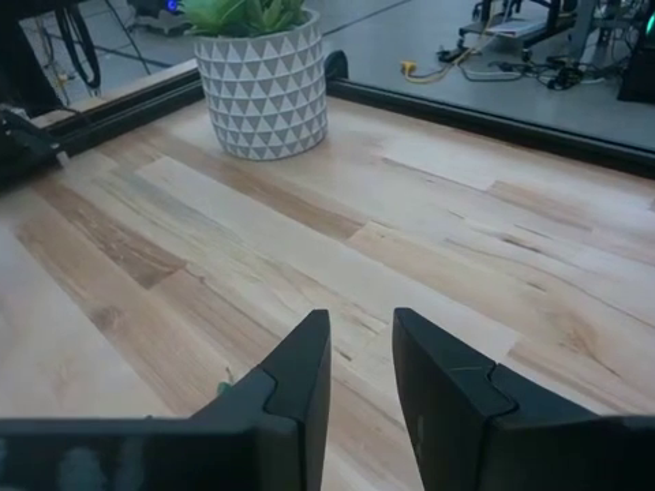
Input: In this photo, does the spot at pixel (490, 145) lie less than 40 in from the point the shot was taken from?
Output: yes
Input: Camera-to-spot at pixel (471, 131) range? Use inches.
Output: 19.3 in
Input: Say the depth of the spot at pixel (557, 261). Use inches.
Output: 12.8 in
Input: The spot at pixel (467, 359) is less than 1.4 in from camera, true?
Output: no
